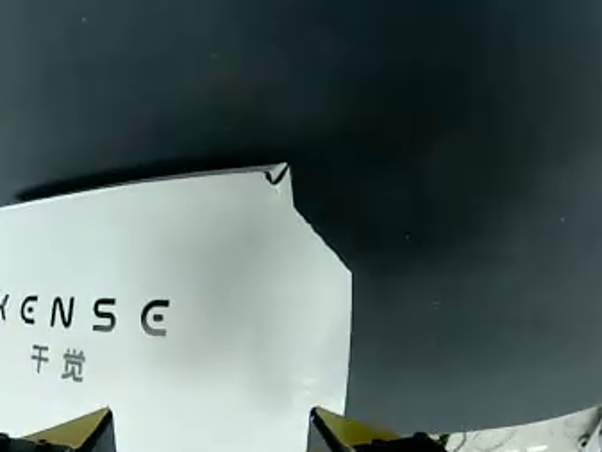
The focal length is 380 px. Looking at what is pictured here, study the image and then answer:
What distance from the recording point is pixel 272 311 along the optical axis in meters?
0.136

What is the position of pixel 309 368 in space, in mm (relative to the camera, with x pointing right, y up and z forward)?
(5, -51, 131)

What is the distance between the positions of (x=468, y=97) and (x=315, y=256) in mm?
115

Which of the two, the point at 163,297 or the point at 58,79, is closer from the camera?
the point at 163,297

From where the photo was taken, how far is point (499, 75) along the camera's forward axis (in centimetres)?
16.4

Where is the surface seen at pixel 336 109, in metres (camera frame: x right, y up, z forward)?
(0.019, 0.057, 0.181)

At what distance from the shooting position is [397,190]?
19.2 centimetres

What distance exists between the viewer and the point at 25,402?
130 mm

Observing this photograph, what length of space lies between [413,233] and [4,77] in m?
0.278

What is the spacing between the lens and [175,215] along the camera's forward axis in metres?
0.154

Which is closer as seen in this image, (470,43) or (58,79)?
(470,43)

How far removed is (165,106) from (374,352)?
0.193m

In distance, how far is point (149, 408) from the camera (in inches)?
4.88

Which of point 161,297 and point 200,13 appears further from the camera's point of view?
point 200,13

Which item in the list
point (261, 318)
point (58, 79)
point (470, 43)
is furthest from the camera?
point (58, 79)

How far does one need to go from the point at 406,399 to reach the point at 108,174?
24.9cm

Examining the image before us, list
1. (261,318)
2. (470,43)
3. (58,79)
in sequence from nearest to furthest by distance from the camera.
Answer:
(261,318), (470,43), (58,79)

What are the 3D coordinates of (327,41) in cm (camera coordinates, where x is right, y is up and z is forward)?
(1.7, 9.0, 17.0)

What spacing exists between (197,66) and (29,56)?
12.0 centimetres

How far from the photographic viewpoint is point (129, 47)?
177mm

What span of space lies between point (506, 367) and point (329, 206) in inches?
6.62

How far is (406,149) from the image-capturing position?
0.184 meters

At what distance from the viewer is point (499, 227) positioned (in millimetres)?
191
